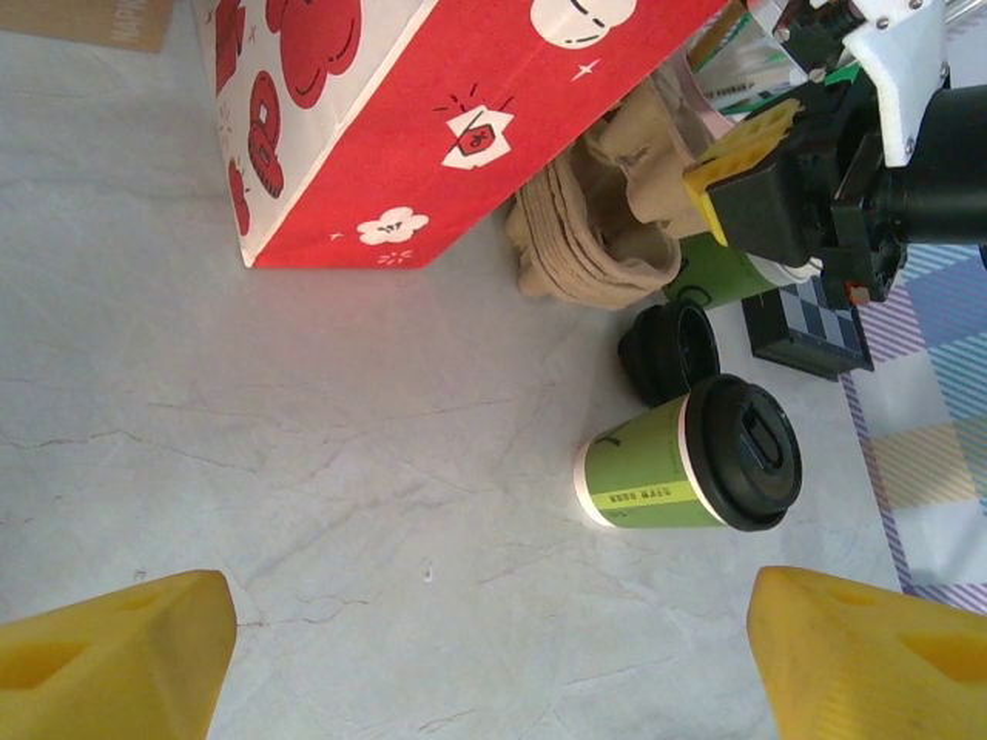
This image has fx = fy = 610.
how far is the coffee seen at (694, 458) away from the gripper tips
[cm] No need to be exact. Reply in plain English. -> The gap between the jaw tips and the coffee seen at (694, 458) is about 25cm.
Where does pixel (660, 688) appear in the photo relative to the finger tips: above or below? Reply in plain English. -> In the photo, pixel (660, 688) is below the finger tips.
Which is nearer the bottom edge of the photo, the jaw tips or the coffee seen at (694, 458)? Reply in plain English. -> The jaw tips are closer to the bottom edge than the coffee seen at (694, 458).
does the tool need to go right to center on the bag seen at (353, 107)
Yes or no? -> No
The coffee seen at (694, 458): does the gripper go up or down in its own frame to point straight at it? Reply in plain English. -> For pointing at the coffee seen at (694, 458), the required vertical shift in the gripper frame is down.
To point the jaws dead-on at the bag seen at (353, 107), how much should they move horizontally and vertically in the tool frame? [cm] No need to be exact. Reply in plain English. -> To line the gripper up with the bag seen at (353, 107) in its own frame, it should move 5cm left and 6cm up.
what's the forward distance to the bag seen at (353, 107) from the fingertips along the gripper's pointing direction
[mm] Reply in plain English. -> Measured along the approach axis, the fingertips are short of the bag seen at (353, 107) by 167mm.
